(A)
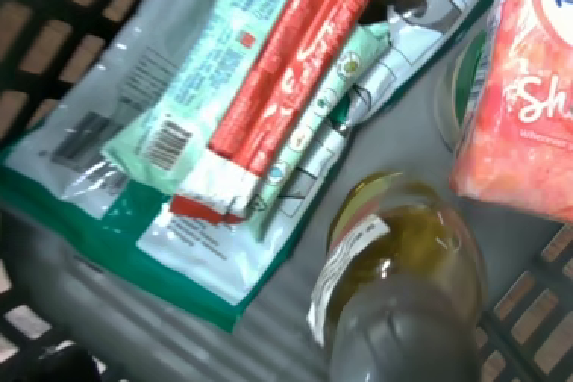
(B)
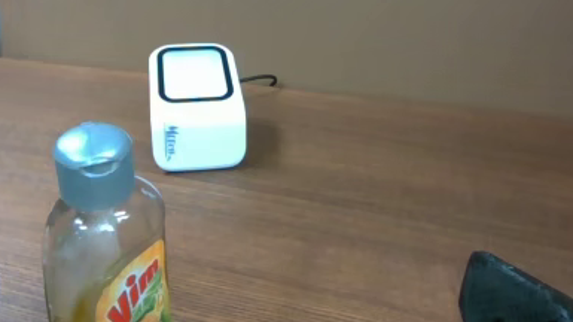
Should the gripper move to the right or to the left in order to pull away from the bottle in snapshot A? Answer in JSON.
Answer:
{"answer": "left"}
